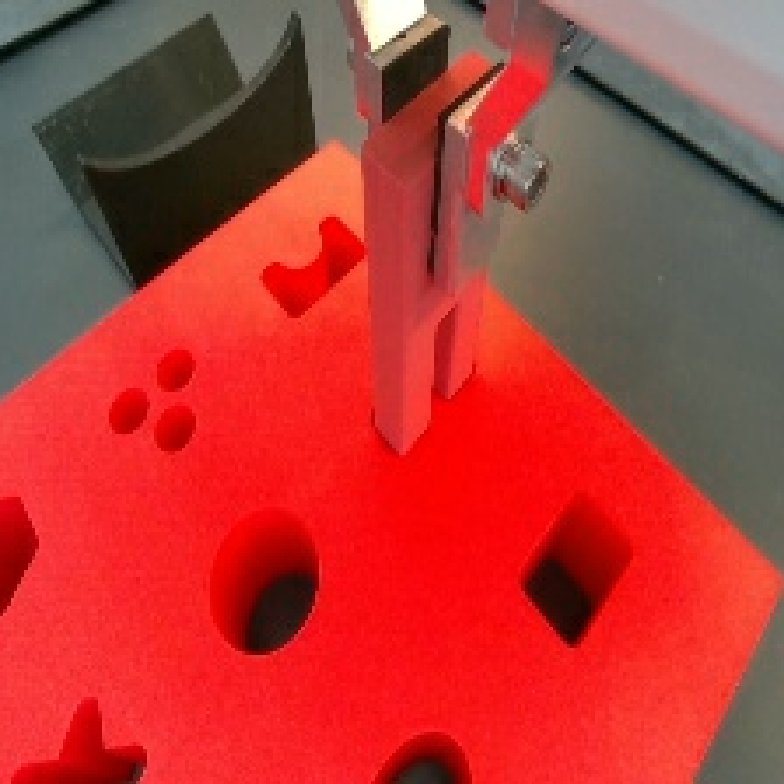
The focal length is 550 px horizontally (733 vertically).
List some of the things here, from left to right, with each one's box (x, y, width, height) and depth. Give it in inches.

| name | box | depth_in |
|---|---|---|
| black curved plastic part | [35, 14, 207, 262] | 13.5 |
| black curved plastic part | [80, 14, 235, 273] | 10.4 |

